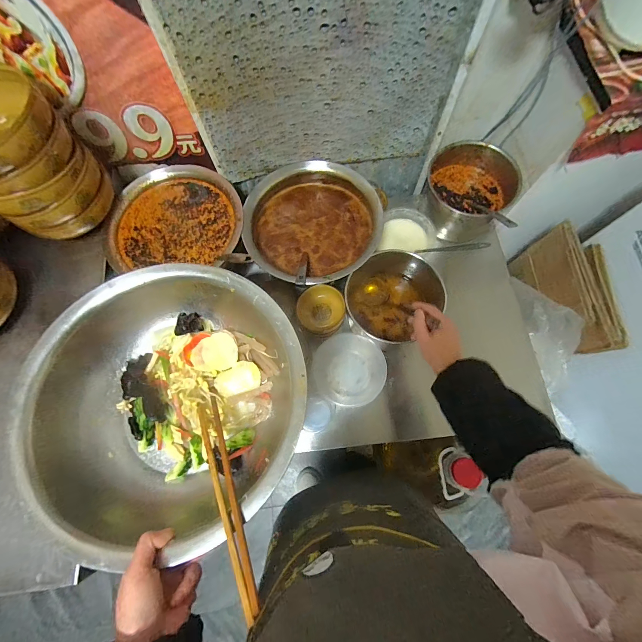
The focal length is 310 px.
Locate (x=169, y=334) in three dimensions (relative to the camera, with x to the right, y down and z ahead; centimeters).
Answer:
(-23.9, 2.1, 48.6)

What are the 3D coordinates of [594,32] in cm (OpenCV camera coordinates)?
(42.2, -44.6, 47.6)

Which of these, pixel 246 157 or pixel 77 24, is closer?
pixel 77 24

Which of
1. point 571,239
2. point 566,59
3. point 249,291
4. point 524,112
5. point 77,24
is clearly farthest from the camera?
point 571,239

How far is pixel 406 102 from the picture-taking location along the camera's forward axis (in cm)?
58.7

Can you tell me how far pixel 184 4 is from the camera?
16.28 inches

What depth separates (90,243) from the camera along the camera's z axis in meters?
0.678

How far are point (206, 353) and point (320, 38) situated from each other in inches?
20.16

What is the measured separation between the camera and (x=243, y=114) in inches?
22.28

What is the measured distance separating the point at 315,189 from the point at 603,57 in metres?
0.528

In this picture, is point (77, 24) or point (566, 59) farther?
point (566, 59)

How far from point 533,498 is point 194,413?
40.9cm

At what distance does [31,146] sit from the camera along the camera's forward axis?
19.11 inches

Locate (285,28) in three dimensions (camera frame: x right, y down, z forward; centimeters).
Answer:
(-5.2, -43.2, 45.5)

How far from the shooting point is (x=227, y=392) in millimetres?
444

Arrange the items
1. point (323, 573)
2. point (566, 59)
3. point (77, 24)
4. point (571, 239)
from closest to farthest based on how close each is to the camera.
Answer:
point (323, 573)
point (77, 24)
point (566, 59)
point (571, 239)

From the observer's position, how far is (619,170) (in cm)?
76.1

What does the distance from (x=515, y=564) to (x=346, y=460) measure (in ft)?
3.499

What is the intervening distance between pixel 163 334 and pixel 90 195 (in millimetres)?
348

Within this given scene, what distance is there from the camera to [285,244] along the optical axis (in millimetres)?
697

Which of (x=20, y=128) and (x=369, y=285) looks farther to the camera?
(x=369, y=285)

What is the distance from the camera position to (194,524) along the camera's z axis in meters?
0.474

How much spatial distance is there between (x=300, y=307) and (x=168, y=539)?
420 millimetres
